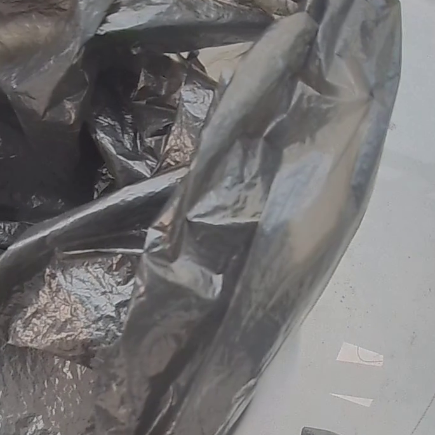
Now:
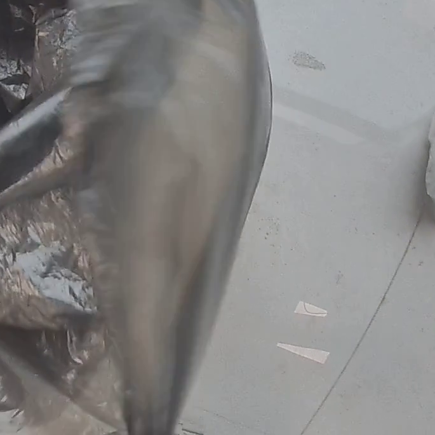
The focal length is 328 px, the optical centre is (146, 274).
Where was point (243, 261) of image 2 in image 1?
[318, 325]
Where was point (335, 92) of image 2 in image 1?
[407, 152]
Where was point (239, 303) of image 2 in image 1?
[314, 367]
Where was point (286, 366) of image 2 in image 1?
[358, 427]
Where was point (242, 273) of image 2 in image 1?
[318, 336]
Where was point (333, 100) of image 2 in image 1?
[405, 161]
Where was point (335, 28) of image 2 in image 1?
[404, 87]
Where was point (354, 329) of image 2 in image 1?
[426, 389]
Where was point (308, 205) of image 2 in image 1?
[383, 267]
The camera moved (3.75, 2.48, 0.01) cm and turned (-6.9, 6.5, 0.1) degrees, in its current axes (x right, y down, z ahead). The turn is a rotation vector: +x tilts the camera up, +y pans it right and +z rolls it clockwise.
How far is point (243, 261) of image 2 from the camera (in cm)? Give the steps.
Match in image 1: (318, 325)
Lens distortion: too large to triangulate
Depth ~ 32.1 cm
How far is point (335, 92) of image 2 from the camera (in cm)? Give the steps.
Match in image 1: (407, 152)
Lens distortion: too large to triangulate
Depth ~ 25.2 cm
